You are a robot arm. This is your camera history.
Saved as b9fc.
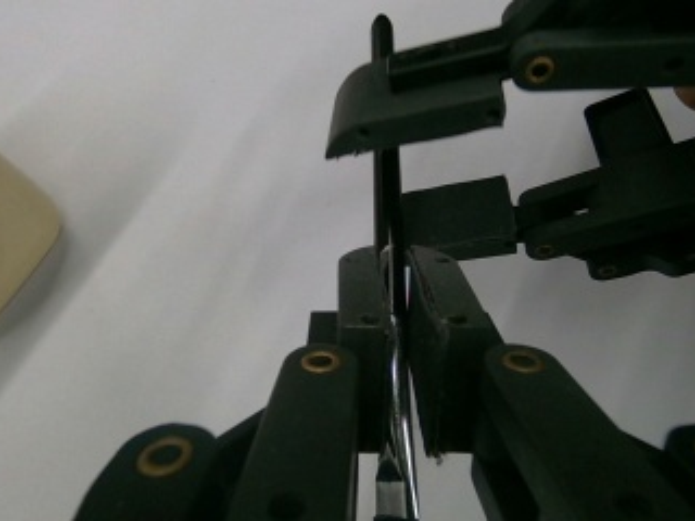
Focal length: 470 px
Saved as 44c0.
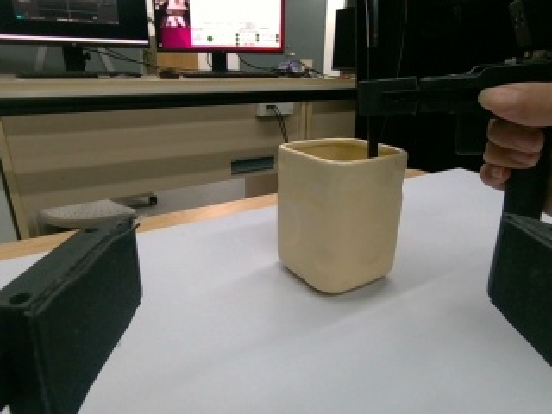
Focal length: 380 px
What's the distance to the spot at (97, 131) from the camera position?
~128.4 centimetres
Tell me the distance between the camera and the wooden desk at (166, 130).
~140.4 centimetres
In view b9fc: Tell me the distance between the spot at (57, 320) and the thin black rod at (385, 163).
~17.4 centimetres
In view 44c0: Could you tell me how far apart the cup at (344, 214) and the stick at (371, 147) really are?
~6.2 centimetres
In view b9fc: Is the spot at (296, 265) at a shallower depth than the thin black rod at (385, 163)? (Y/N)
N
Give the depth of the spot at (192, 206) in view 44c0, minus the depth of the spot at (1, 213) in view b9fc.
194.1 centimetres
